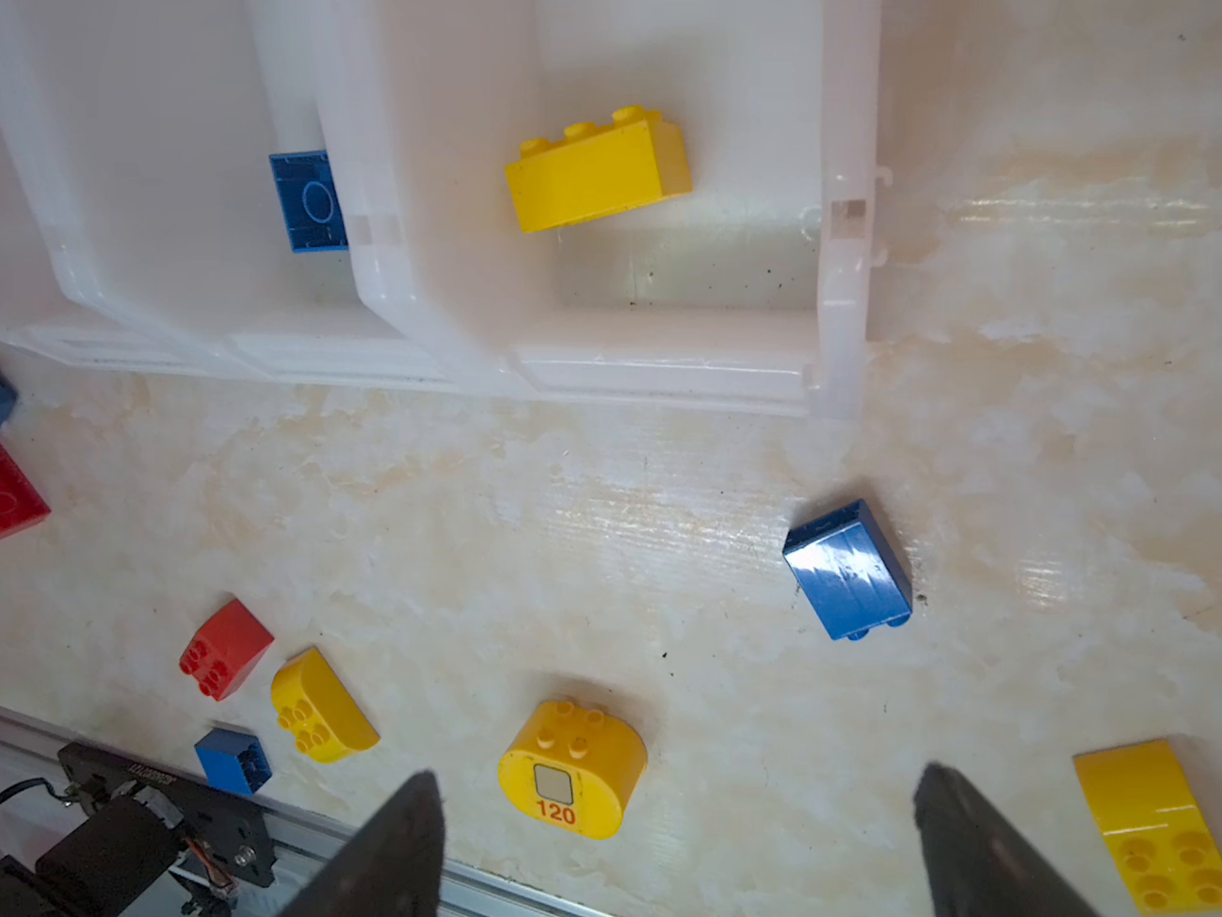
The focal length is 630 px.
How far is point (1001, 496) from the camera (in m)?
0.214
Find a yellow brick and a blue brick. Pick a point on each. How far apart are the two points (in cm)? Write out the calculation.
Yellow brick: pixel (1145, 810), depth ~ 21.7 cm
Blue brick: pixel (844, 562), depth ~ 22.2 cm
Gap across the image ~ 12.9 cm
Depth gap = 22.2 - 21.7 = 0.5 cm
Total distance = sqrt(gap across the image**2 + depth gap**2) = sqrt(12.9**2 + 0.5**2) = 12.9 cm
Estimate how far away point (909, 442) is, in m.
0.217
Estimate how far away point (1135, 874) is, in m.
0.223
